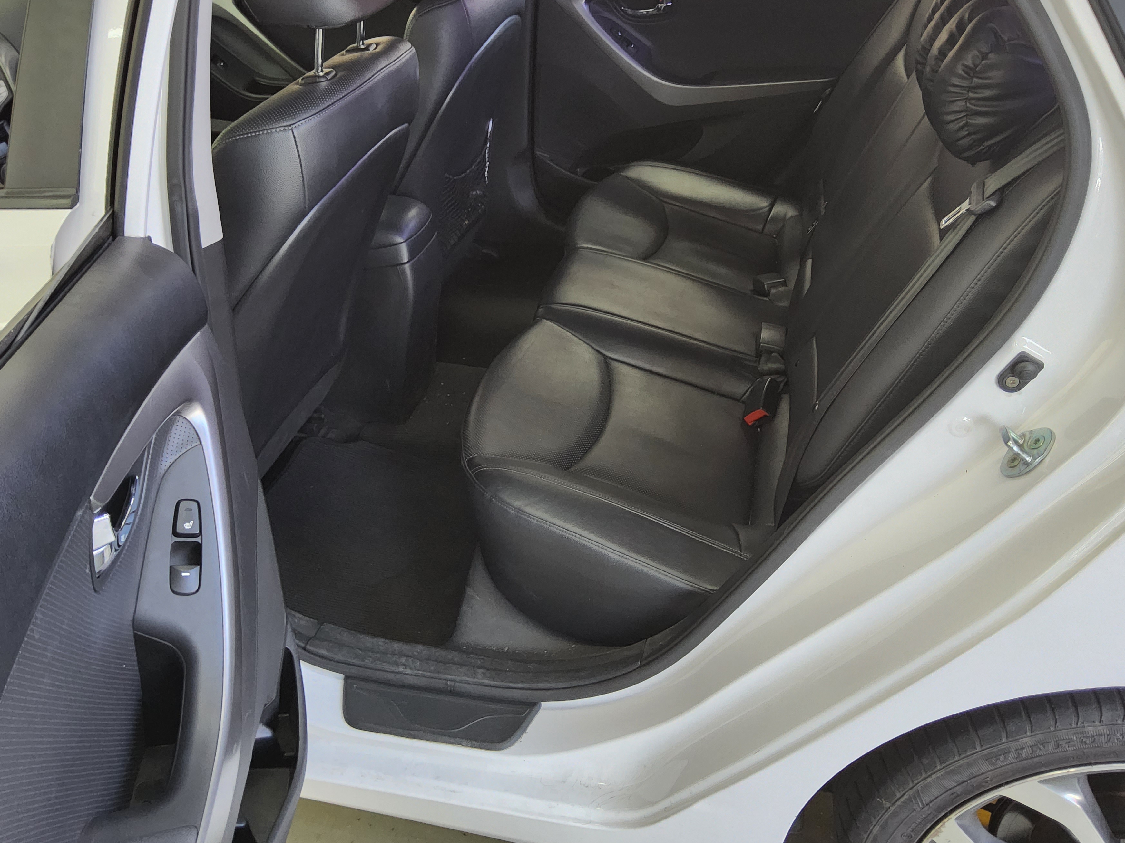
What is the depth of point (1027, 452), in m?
0.890
